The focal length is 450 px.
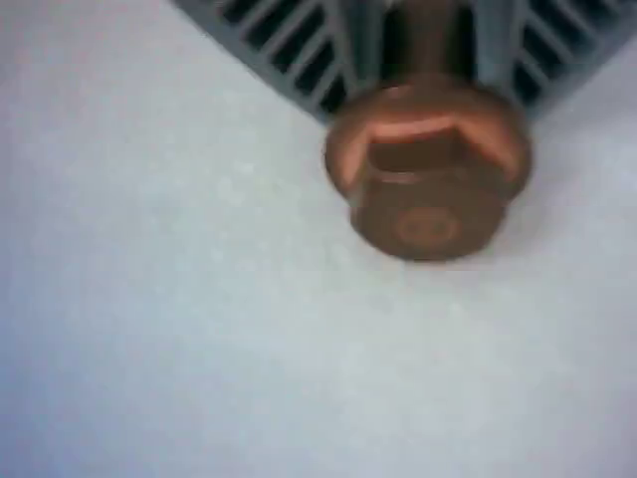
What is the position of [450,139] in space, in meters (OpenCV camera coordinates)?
(0.020, -0.013, 0.065)

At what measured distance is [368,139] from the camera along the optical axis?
0.223 feet

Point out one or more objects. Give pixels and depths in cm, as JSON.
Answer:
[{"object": "copper bolt", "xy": [429, 189], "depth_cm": 6.6}]

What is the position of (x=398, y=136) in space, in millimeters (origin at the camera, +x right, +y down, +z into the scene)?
(13, -14, 67)

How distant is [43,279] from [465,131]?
107 millimetres

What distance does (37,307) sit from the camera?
0.119 meters

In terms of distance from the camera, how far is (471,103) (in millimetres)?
65

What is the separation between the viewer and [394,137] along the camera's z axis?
0.067 meters

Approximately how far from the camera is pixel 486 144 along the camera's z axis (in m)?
0.067

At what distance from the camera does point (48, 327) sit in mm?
122

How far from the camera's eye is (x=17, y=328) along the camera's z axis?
121mm

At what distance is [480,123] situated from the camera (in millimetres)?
66
